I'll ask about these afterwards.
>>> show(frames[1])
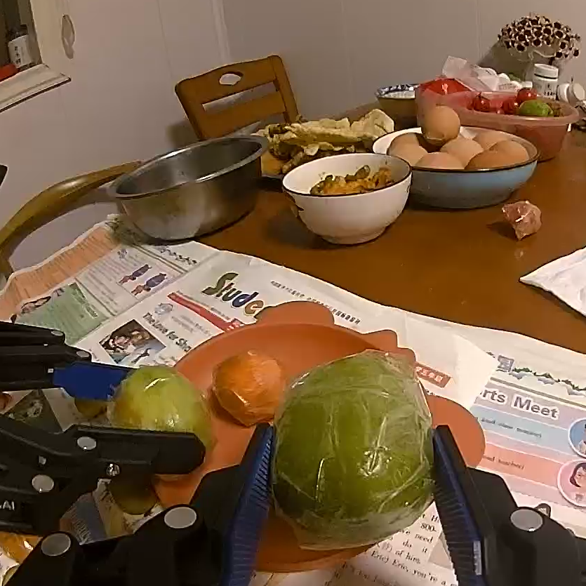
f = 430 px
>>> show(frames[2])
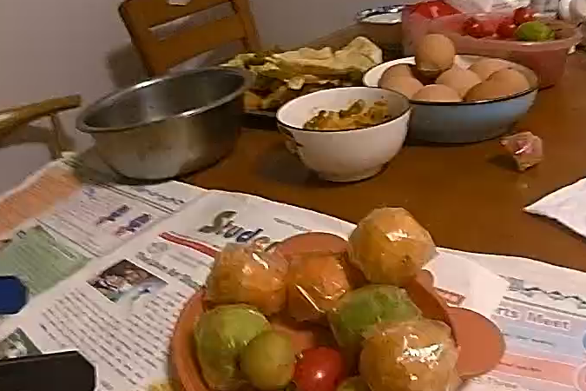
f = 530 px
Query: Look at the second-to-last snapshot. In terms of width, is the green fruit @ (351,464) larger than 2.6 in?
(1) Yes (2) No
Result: (2) No
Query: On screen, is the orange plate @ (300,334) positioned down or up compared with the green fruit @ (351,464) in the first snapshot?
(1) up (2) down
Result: (1) up
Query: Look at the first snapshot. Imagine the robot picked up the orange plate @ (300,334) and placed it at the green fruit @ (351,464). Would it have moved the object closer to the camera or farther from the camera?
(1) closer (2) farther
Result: (1) closer
